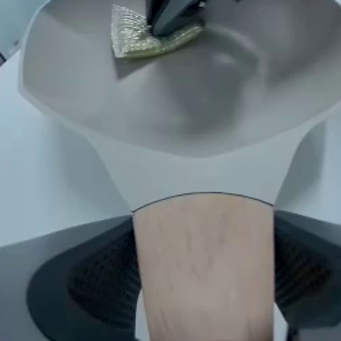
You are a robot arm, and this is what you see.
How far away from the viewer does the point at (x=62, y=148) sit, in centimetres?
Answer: ~20.9cm.
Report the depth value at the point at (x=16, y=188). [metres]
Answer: ~0.202m.
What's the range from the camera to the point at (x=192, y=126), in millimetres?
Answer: ~199mm.
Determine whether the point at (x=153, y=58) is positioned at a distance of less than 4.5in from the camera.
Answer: No.
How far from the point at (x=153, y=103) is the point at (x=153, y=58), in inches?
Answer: ~2.7in.
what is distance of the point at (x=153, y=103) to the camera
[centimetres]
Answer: ~21.0cm.
